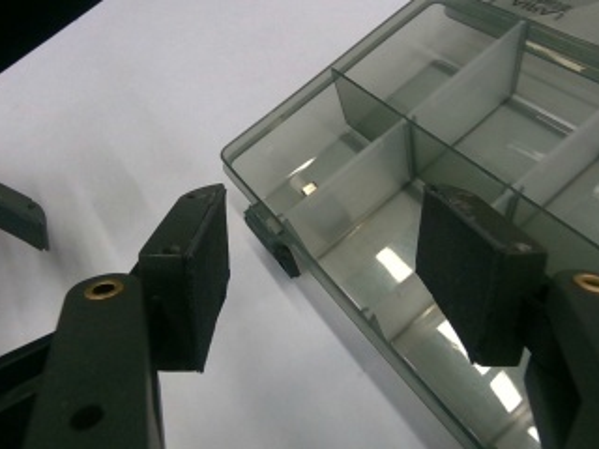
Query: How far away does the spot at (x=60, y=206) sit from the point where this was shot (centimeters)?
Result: Around 25.8 cm.
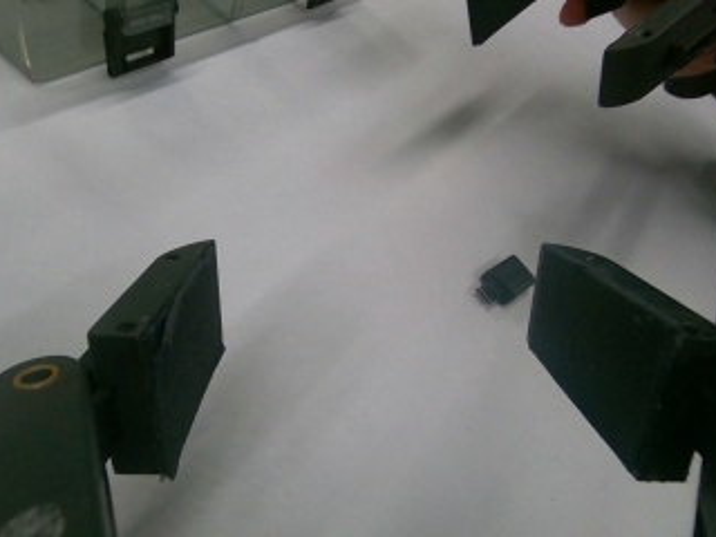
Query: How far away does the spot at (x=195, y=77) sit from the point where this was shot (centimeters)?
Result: Around 19.1 cm.
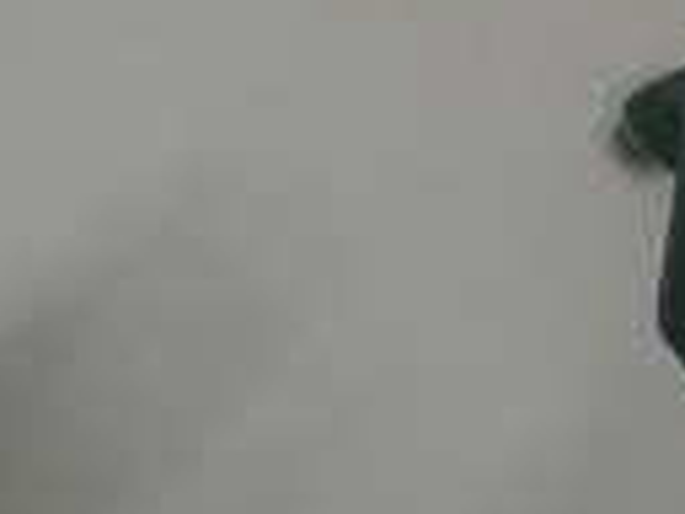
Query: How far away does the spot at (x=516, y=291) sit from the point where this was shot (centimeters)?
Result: Around 17.2 cm.
